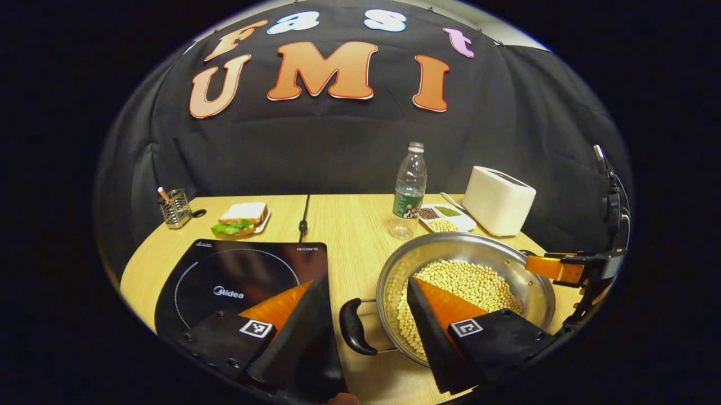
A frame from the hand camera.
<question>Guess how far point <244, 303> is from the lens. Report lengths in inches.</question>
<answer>Roughly 6.0 inches from the viewpoint.</answer>
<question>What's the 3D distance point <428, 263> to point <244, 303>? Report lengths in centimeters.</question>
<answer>I'd say 28.2 centimeters.</answer>
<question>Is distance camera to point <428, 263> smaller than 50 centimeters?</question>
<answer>Yes.</answer>
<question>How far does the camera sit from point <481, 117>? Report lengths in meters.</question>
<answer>0.520 meters or so.</answer>
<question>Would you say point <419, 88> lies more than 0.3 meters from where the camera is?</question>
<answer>Yes.</answer>
